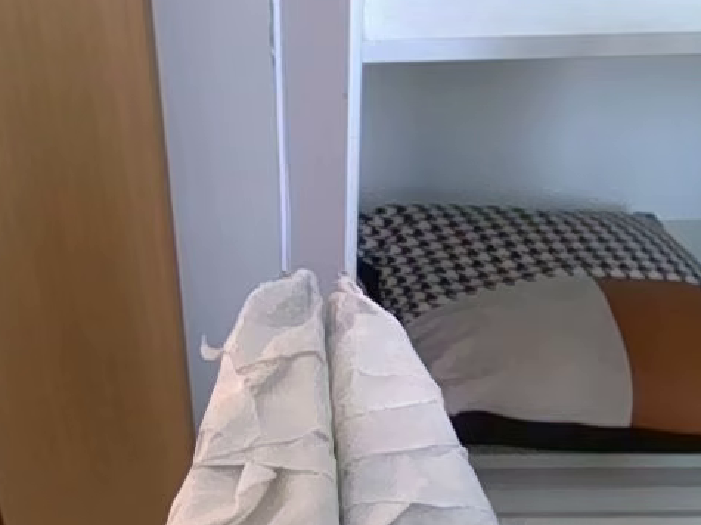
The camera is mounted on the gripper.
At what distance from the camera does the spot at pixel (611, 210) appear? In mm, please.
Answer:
about 1413 mm
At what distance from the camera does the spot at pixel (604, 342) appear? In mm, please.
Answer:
about 995 mm
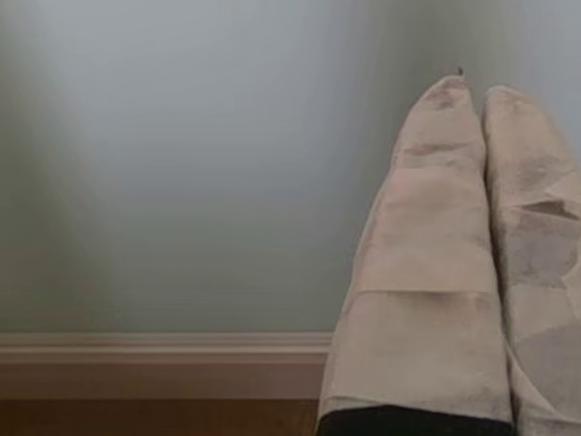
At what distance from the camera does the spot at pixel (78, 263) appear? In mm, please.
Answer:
about 907 mm
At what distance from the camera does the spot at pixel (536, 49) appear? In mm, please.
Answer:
about 703 mm
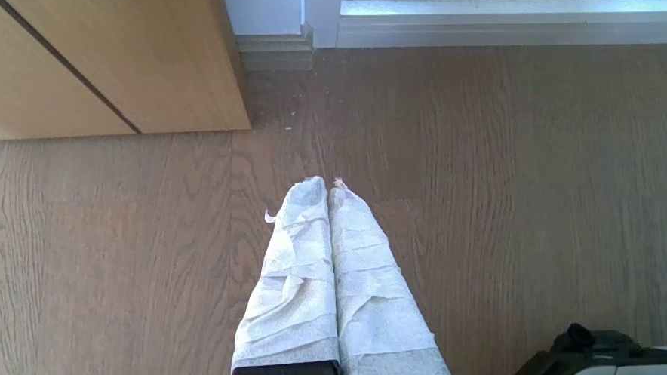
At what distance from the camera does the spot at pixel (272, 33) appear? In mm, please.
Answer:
about 654 mm
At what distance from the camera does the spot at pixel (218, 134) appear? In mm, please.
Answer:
about 691 mm
